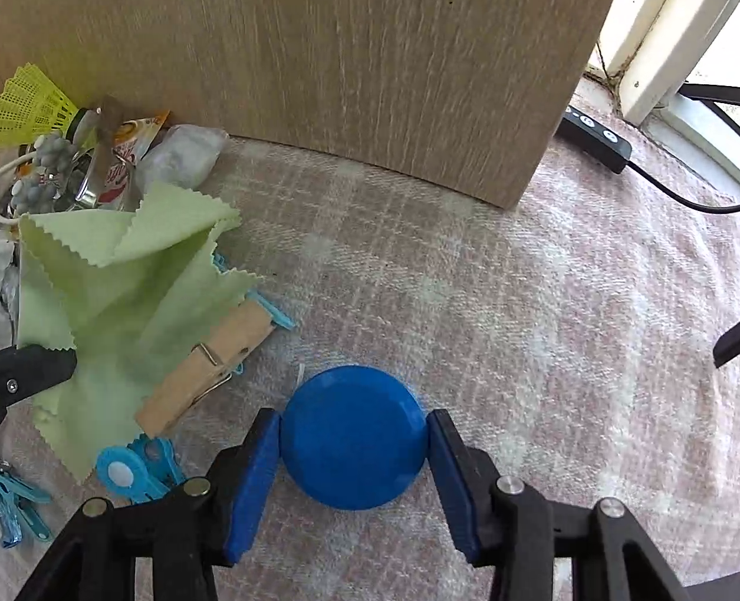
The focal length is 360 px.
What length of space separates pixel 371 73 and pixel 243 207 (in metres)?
0.07

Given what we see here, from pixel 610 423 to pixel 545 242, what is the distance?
69mm

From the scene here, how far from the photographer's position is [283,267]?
0.12 m

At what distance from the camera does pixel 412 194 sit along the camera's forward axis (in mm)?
126

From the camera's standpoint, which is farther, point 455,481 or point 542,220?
point 542,220

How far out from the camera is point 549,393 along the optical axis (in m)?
0.11

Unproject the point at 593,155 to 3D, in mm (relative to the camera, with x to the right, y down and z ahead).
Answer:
(94, -62, 123)

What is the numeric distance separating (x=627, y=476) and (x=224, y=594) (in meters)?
0.15

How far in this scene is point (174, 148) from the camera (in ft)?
0.37

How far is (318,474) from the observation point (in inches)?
3.78

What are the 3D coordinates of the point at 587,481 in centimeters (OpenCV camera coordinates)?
(7.7, 6.1, 9.9)

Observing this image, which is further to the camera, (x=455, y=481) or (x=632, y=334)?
(x=632, y=334)

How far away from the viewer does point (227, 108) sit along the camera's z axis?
120mm

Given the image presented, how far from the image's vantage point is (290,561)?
0.312ft

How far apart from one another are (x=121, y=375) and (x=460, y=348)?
0.12 metres

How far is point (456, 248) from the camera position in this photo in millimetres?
120
